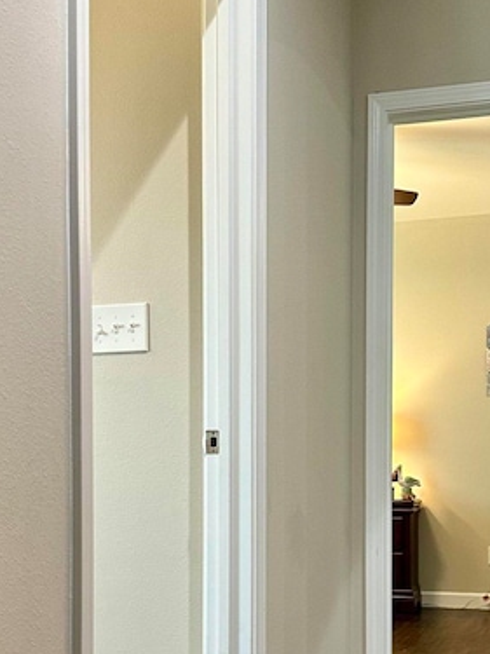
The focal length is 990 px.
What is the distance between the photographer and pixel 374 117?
3301mm

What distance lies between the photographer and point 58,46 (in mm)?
1504

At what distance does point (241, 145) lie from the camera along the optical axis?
2337mm

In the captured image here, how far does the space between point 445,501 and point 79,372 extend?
548 cm

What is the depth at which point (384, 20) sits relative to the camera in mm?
3351

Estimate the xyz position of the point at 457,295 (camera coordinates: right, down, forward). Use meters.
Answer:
(1.44, -0.20, 6.79)

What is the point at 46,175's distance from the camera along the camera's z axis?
144 cm

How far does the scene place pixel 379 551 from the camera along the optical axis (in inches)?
122

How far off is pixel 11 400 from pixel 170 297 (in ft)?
4.13

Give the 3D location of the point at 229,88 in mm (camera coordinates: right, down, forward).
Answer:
(-31, -524, 2353)

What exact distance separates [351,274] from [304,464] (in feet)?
2.66

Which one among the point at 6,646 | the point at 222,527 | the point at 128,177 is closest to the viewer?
the point at 6,646

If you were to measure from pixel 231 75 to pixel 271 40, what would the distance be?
24cm

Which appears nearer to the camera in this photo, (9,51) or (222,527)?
(9,51)

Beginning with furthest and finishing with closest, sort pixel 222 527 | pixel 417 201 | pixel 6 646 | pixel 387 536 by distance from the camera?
pixel 417 201
pixel 387 536
pixel 222 527
pixel 6 646

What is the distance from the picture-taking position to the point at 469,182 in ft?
20.1

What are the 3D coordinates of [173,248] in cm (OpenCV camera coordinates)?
(-18, -19, 256)

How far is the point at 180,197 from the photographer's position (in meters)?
2.58

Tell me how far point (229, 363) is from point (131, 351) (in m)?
0.40

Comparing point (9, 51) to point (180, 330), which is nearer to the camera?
point (9, 51)

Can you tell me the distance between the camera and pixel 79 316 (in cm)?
148

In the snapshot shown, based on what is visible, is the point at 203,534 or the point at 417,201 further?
the point at 417,201

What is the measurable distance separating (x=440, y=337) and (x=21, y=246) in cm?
566
